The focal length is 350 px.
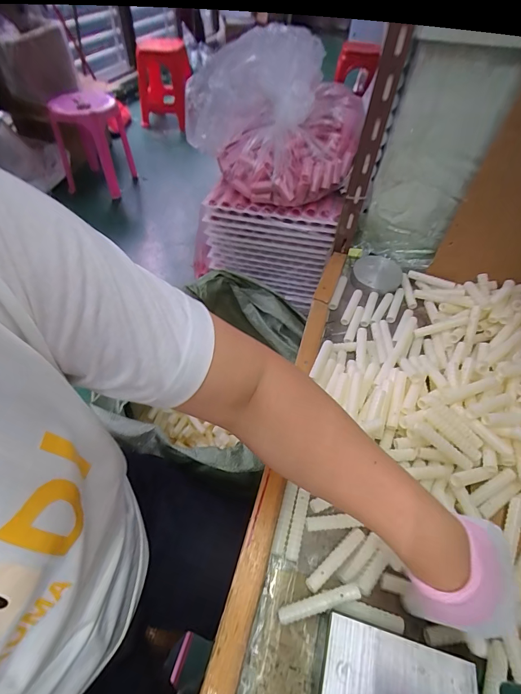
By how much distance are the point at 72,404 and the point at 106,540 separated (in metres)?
0.185

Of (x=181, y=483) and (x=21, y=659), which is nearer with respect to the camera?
(x=21, y=659)

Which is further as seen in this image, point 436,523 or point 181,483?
point 181,483

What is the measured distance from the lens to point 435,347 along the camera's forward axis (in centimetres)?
54.6

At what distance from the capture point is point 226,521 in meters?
0.464

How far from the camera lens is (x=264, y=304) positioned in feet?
2.677

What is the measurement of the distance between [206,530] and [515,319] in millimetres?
539

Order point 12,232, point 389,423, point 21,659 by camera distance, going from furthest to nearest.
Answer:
point 389,423 → point 21,659 → point 12,232

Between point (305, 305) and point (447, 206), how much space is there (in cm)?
36.8

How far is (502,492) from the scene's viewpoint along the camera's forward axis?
1.339ft

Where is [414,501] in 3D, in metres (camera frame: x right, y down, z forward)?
(0.116, 0.116, 0.263)

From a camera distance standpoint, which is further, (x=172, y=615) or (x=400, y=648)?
(x=172, y=615)

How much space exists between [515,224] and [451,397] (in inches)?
17.01

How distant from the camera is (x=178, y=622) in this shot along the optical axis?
449 millimetres

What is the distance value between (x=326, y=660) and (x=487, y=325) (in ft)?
1.611

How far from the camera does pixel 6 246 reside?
0.170m

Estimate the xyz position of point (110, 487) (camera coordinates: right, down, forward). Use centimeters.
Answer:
(-12.7, 12.0, 29.8)

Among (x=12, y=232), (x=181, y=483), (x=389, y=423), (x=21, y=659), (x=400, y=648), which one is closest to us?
(x=12, y=232)

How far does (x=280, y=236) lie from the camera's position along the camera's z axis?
745 millimetres

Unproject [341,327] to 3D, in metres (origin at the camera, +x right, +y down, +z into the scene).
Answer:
(0.132, -0.032, 0.574)

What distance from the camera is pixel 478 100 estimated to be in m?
0.560

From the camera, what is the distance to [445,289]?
60.4 cm

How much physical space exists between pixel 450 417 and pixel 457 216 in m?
0.385
